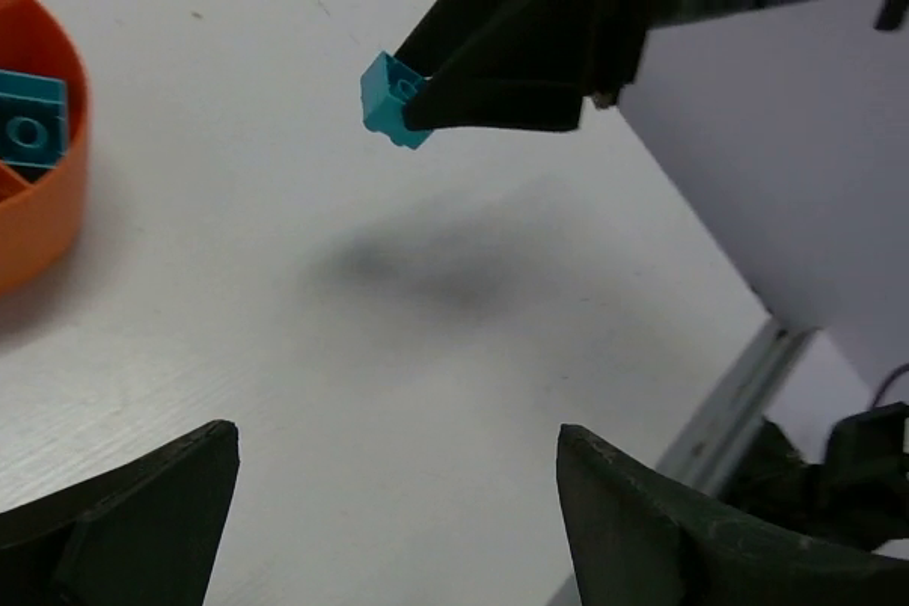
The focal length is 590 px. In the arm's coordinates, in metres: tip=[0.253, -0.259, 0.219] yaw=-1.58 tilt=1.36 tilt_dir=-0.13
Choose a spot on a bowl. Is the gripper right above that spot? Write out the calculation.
Bowl: at (27, 226)
Going straight down, the gripper lands at: (227, 546)
Gap right in the picture ≈ -0.117 m
Gap up in the picture ≈ 0.117 m
Picture right, in the arm's axes = (cos(yaw), sin(yaw)) = (cos(-1.58), sin(-1.58)) = (-0.009, -1.000)
Picture up, in the arm's axes = (-sin(yaw), cos(yaw)) = (1.000, -0.009)
Move = gap right × picture right + gap up × picture up = -0.117 × (-0.009, -1.000) + 0.117 × (1.000, -0.009) = (0.118, 0.116) m
Goal = tip + move = (0.253, -0.259) + (0.118, 0.116) = (0.371, -0.143) m
Distance to move = √(0.118² + 0.116²) = 0.165 m
Lined up (within 0.02 m)? 0.165 ≥ 0.02, so no
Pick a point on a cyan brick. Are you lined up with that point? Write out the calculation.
Cyan brick: at (24, 115)
Going straight down, the gripper lands at: (227, 546)
Gap right in the picture ≈ -0.133 m
Gap up in the picture ≈ 0.174 m
Picture right, in the arm's axes = (cos(yaw), sin(yaw)) = (cos(-1.58), sin(-1.58)) = (-0.009, -1.000)
Picture up, in the arm's axes = (-sin(yaw), cos(yaw)) = (1.000, -0.009)
Move = gap right × picture right + gap up × picture up = -0.133 × (-0.009, -1.000) + 0.174 × (1.000, -0.009) = (0.175, 0.131) m
Goal = tip + move = (0.253, -0.259) + (0.175, 0.131) = (0.428, -0.128) m
Distance to move = √(0.175² + 0.131²) = 0.219 m
Lined up (within 0.02 m)? 0.219 ≥ 0.02, so no
